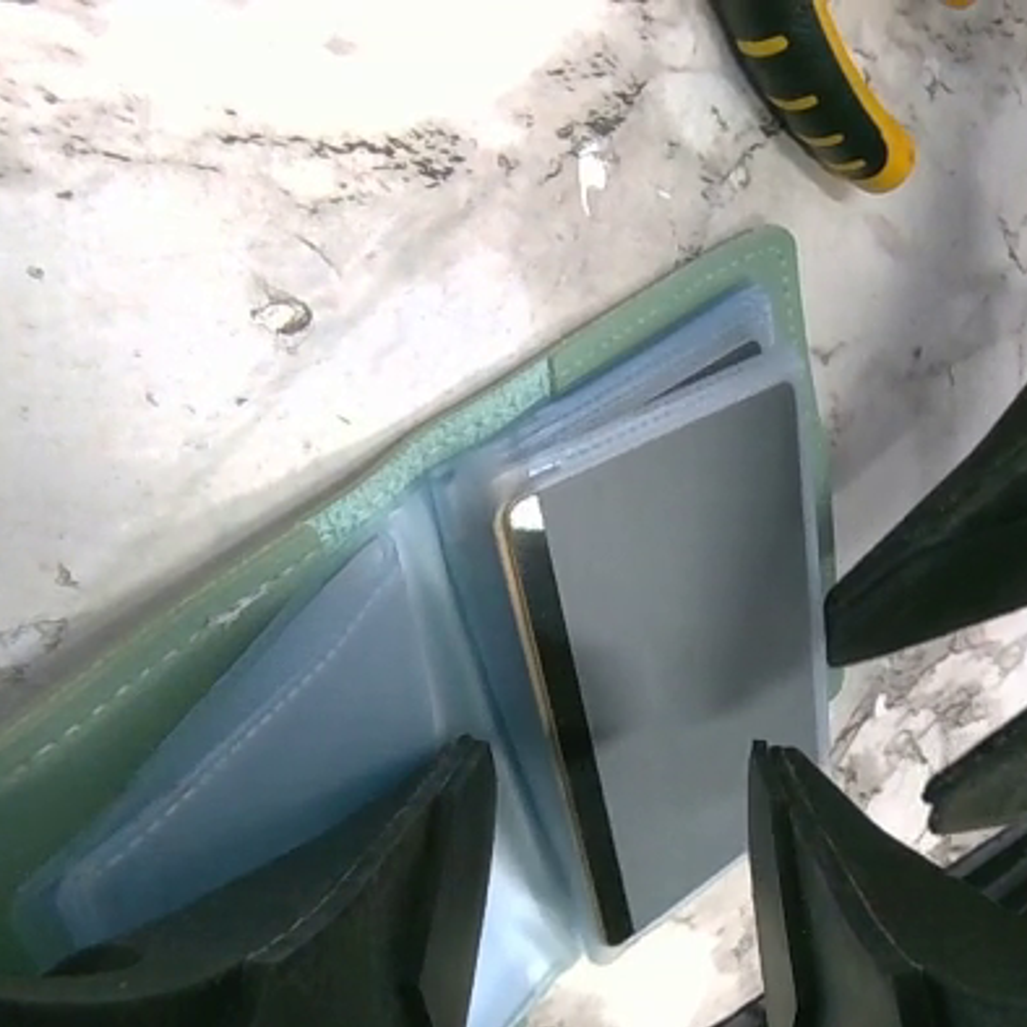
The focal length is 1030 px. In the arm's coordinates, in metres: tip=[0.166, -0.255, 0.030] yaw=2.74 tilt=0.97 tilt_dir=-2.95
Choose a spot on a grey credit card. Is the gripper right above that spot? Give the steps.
Grey credit card: at (663, 566)
Where the gripper would land: (574, 749)
Offset right in the image ≈ 0.018 m
Offset up in the image ≈ 0.025 m
Image right, in the arm's axes = (cos(yaw), sin(yaw)) = (cos(2.74), sin(2.74)) = (-0.920, 0.391)
Image up, in the arm's axes = (-sin(yaw), cos(yaw)) = (-0.391, -0.920)
Move = offset right * image right + offset up * image up = 0.018 * (-0.920, 0.391) + 0.025 * (-0.391, -0.920) = (-0.026, -0.016) m
Goal = tip + move = (0.166, -0.255) + (-0.026, -0.016) = (0.140, -0.271) m
Distance to move = sqrt((-0.026)^2 + (-0.016)^2) = 0.031 m
Lined up (within 0.02 m)? 0.031 >= 0.02, so no
